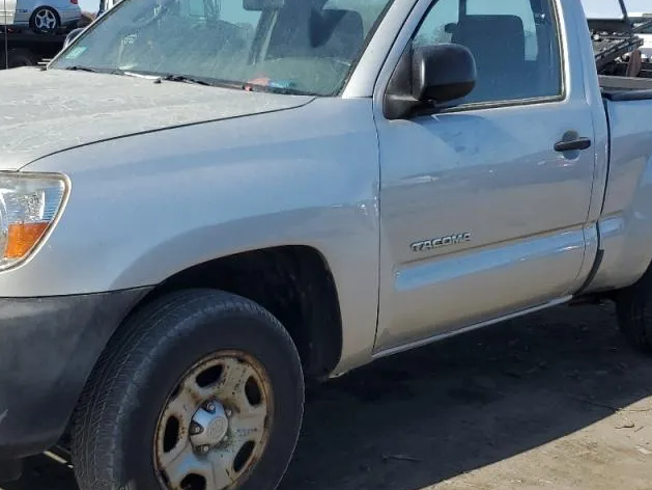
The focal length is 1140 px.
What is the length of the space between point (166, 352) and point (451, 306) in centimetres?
141

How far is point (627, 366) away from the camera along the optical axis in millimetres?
5692

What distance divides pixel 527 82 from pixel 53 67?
194cm

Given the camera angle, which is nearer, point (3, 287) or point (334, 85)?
point (3, 287)

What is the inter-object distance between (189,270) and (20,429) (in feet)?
2.36

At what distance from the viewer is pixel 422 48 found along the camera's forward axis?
3853mm

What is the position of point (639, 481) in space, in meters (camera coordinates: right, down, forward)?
(1.15, 0.87, 4.28)

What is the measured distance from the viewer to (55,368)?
9.76ft

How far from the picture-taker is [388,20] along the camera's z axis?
4043 millimetres

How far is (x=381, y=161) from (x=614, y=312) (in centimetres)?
337

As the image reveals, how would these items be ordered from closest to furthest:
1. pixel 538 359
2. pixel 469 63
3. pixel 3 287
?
1. pixel 3 287
2. pixel 469 63
3. pixel 538 359

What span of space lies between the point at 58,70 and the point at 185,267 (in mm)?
1743

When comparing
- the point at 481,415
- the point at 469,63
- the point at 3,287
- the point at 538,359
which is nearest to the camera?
the point at 3,287

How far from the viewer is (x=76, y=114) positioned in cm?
347

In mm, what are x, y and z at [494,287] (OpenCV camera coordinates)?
(641, 160, 4406)

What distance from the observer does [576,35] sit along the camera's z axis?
4919 mm

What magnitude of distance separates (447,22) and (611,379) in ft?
6.78

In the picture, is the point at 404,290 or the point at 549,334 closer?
the point at 404,290

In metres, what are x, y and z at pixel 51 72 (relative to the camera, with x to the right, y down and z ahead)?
(-1.11, -0.70, 4.55)

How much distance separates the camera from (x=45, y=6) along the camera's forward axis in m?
22.5

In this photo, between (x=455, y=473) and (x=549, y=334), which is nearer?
(x=455, y=473)

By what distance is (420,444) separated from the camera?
4498mm

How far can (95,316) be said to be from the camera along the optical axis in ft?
9.94
